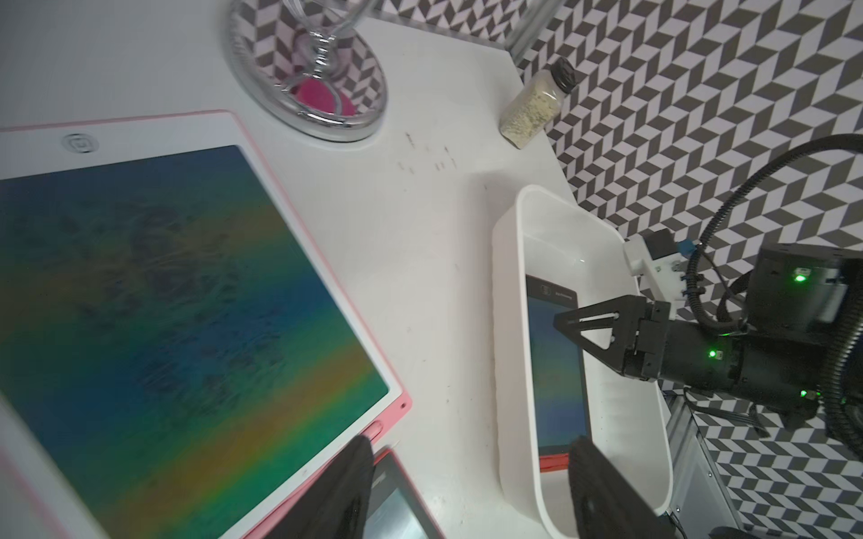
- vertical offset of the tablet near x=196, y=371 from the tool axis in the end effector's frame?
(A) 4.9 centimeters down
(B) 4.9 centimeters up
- A
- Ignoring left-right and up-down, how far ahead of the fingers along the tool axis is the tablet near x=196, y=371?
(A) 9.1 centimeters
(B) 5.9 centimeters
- A
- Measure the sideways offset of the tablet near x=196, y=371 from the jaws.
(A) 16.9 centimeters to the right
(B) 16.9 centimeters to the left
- B
